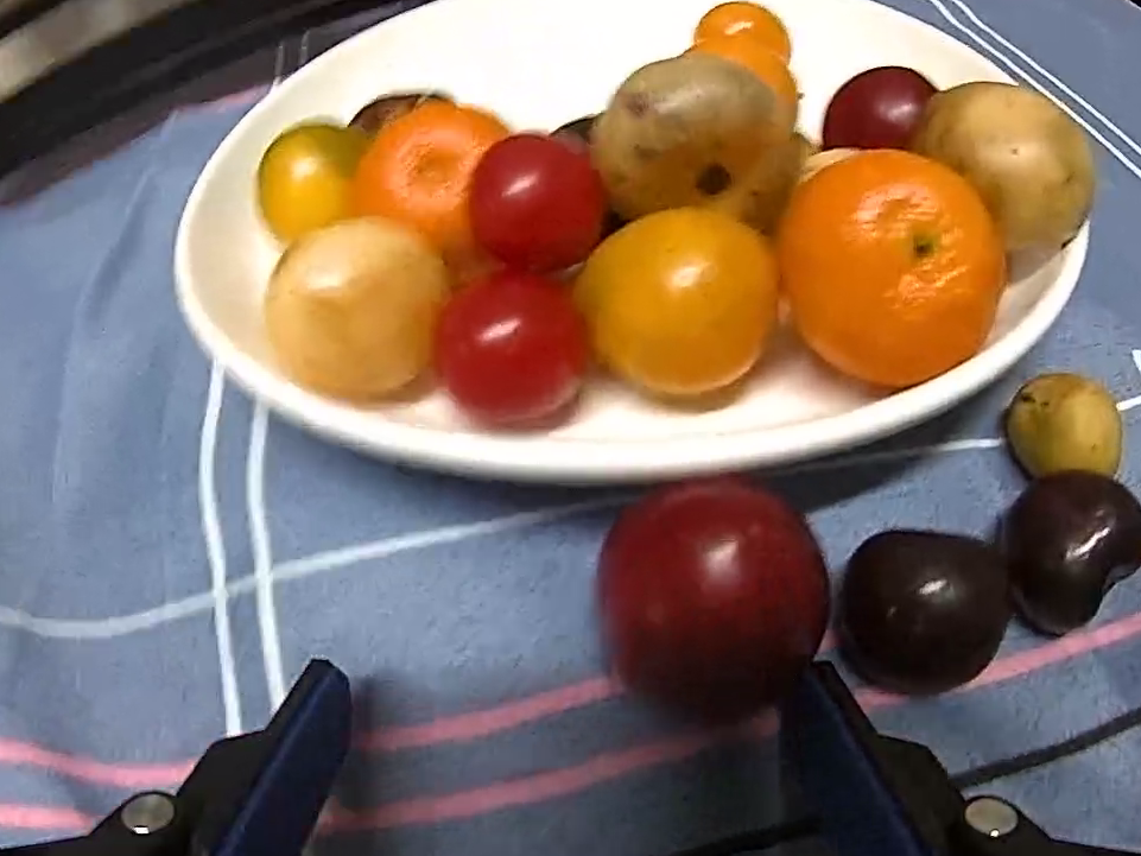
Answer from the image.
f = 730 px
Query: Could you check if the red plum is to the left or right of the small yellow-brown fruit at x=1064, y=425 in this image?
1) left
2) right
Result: 1)
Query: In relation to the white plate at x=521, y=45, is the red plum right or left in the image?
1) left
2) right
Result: 2)
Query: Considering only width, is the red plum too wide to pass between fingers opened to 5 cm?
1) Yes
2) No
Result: 2)
